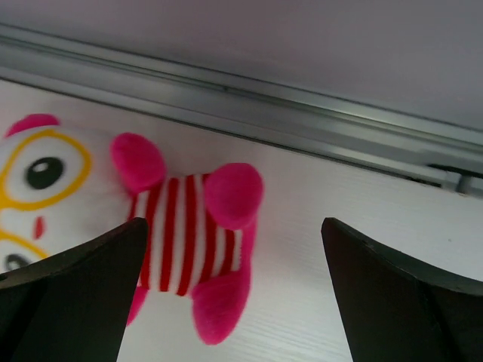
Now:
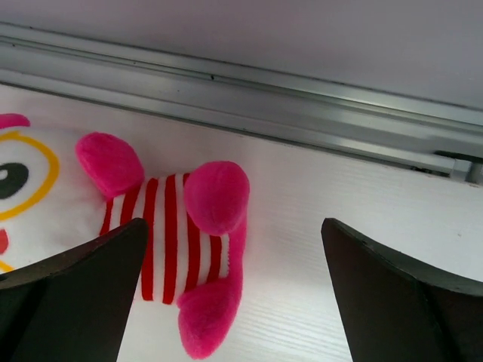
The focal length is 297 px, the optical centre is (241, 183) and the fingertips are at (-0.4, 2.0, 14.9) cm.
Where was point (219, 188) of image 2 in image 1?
[238, 187]
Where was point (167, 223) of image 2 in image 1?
[187, 217]
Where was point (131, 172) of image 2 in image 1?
[156, 170]
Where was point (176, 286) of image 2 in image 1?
[191, 277]
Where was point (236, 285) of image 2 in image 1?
[247, 278]
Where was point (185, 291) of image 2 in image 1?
[199, 282]
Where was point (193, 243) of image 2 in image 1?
[210, 237]
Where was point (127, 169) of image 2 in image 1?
[153, 167]
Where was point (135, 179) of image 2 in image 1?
[158, 178]
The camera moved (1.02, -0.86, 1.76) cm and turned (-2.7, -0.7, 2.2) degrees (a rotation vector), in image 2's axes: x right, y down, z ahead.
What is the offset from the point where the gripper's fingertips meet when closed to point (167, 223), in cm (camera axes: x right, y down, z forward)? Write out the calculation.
In image 1: (187, 217)
Lens distortion: small
Corrected for the turn = (187, 217) rotated by (2.7, 0.7, -2.2) degrees = (192, 205)
Shift in x = 192 - 167 = 25 px
Pixels from centre = 192 - 241 = -49 px
Depth = (focal length * move right - pixels from centre * move ahead) / shift = (297 * 1.02 - (-49) * 1.76) / 25 = (302.94 - (-86.24)) / 25 = 389.18 / 25 = 15.6 cm
Right of the camera = (x - centre x) * depth / focal length = (167 - 241) * 15.6 / 297 = -3.9 cm
Down from the camera = (y - centre y) * depth / focal length = (223 - 183) * 15.6 / 297 = 2.1 cm
Offset = (right, down, depth) - fingertips = (-3.9, 2.1, 15.6) - (-0.4, 2.0, 14.9) = (-3.5, 0.1, 0.7) cm
Would the fingertips close on that exact spot? maybe
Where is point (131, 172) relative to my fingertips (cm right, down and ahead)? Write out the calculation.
In image 1: (156, 170)
Lens distortion: small
Corrected for the turn = (156, 170) rotated by (2.7, 0.7, -2.2) degrees = (159, 159)
Shift in x = 159 - 131 = 28 px
Pixels from centre = 159 - 241 = -82 px
Depth = (focal length * move right - pixels from centre * move ahead) / shift = (297 * 1.02 - (-82) * 1.76) / 28 = (302.94 - (-144.32)) / 28 = 447.26 / 28 = 16.0 cm
Right of the camera = (x - centre x) * depth / focal length = (131 - 241) * 16.0 / 297 = -5.9 cm
Down from the camera = (y - centre y) * depth / focal length = (172 - 183) * 16.0 / 297 = -0.6 cm
Offset = (right, down, depth) - fingertips = (-5.9, -0.6, 16.0) - (-0.4, 2.0, 14.9) = (-5.5, -2.6, 1.1) cm
Would the fingertips close on that exact spot? no
